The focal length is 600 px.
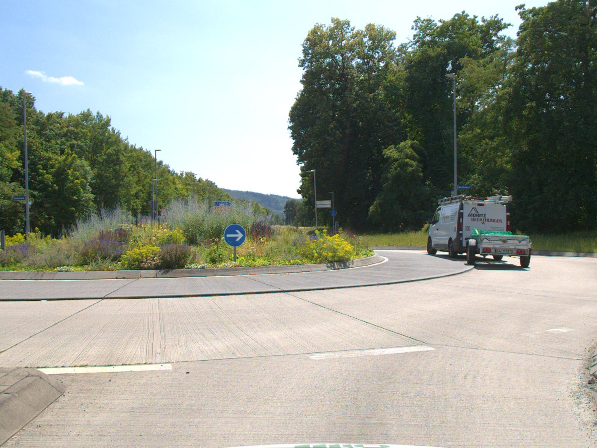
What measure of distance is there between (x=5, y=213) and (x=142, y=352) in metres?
53.9

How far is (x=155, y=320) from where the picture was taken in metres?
9.08

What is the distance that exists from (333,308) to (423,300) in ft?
5.93

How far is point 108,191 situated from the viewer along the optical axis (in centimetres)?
7449

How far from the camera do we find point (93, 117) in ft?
262

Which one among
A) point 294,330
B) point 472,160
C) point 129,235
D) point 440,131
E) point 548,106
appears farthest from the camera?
point 440,131

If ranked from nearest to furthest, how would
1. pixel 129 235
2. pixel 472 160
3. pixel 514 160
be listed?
pixel 129 235 → pixel 514 160 → pixel 472 160

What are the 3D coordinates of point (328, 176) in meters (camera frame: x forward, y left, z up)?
(63.54, -3.22, 4.79)

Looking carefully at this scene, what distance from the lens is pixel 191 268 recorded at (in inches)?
583

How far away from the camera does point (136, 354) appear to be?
699cm

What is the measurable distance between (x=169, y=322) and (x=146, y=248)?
21.8 feet

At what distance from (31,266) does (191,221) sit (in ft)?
16.9

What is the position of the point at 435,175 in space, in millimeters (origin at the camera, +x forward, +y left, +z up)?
(61662, -14158, 4733)

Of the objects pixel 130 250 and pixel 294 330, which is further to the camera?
pixel 130 250

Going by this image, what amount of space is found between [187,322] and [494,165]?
42.3 meters

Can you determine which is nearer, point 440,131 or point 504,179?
point 504,179

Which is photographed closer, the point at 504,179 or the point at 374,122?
the point at 504,179

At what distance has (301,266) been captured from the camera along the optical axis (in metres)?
15.7

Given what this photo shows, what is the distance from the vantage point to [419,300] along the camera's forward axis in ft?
35.7

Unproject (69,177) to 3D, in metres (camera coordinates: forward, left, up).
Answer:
(61.16, 23.02, 4.46)

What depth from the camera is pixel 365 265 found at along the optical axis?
17.4 meters

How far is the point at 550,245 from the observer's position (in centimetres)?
2741

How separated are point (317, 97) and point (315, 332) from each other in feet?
187
